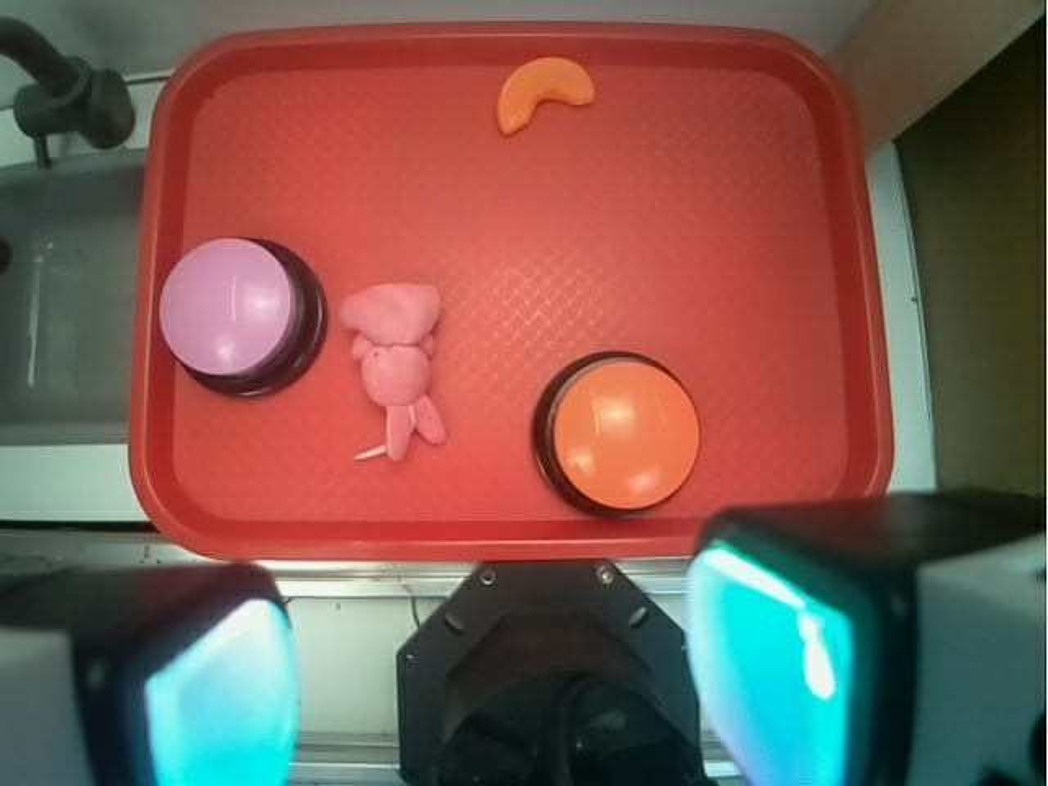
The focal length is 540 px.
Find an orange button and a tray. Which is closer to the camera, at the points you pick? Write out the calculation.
Orange button: pixel (623, 433), depth: about 26.3 cm
Tray: pixel (770, 197), depth: about 31.5 cm
Comparison: 26.3 < 31.5
Answer: orange button
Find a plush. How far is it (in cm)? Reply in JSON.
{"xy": [393, 364], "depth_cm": 26.9}
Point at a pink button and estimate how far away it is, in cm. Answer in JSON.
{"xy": [233, 305], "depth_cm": 27.2}
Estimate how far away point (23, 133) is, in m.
0.306
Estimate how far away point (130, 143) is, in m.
0.320
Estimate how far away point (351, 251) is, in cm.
30.7
